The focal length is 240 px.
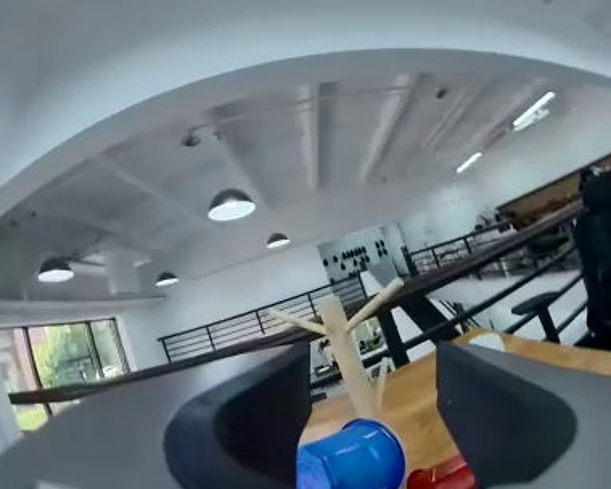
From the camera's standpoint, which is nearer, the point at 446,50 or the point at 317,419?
the point at 317,419

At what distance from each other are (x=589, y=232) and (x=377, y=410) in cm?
122.4

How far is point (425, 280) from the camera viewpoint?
893 mm

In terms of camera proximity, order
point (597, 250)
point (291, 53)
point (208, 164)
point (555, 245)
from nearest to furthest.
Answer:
point (597, 250) → point (291, 53) → point (555, 245) → point (208, 164)

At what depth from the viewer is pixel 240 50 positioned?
1.059 metres

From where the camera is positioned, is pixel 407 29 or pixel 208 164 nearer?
pixel 407 29

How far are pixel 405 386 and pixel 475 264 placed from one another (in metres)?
0.635

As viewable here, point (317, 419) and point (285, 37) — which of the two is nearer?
point (317, 419)

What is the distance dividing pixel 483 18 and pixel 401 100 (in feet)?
7.747

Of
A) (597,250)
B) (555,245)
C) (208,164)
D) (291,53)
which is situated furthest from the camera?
(208,164)

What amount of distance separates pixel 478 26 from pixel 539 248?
3.125 meters

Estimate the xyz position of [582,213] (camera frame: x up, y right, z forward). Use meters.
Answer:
(0.125, 1.216, 0.629)

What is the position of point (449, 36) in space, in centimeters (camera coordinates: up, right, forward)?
(135.2, 82.8, 104.8)

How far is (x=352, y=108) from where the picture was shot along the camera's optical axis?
3.765 m

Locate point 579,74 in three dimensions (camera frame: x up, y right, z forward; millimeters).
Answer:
(1793, 2677, 1103)

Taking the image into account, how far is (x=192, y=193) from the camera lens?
190.02 inches

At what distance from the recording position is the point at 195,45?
43.06 inches

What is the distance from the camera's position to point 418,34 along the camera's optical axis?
105.0 cm

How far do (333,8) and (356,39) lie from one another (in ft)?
1.118

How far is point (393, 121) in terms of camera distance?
396.8 centimetres

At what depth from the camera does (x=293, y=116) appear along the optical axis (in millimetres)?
3676

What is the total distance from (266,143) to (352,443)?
4.526 metres

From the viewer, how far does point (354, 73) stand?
1.178m
